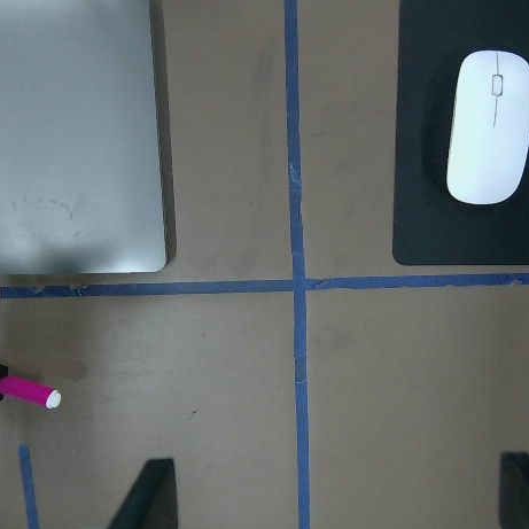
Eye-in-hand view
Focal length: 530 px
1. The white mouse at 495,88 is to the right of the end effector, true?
yes
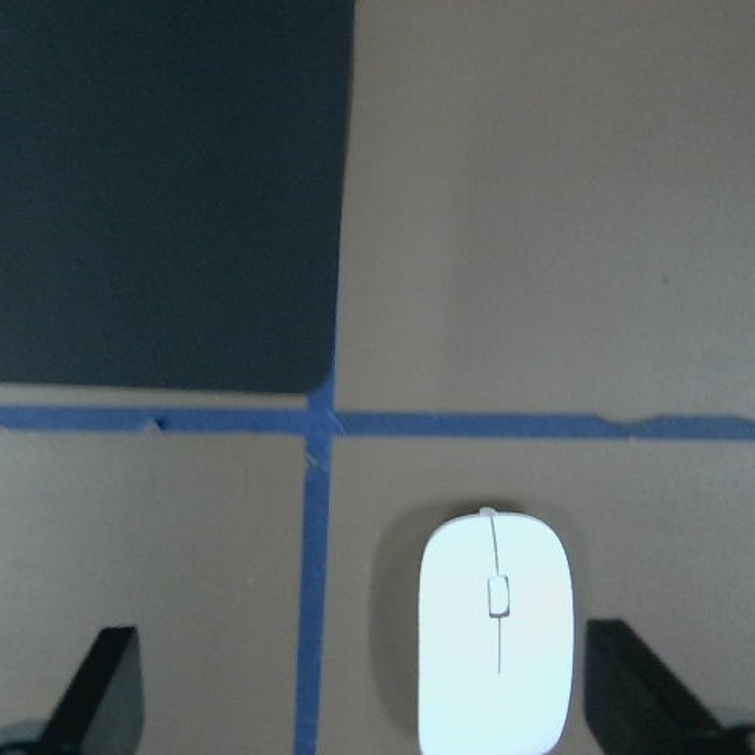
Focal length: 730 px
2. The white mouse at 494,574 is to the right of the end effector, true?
yes
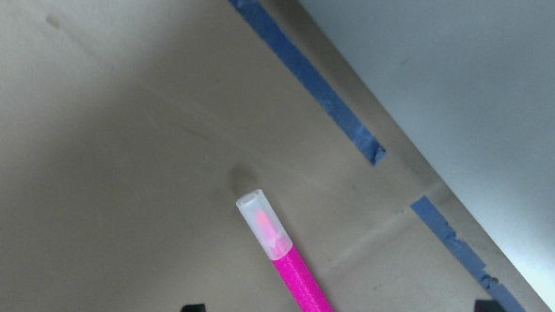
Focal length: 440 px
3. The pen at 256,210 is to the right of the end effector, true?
no
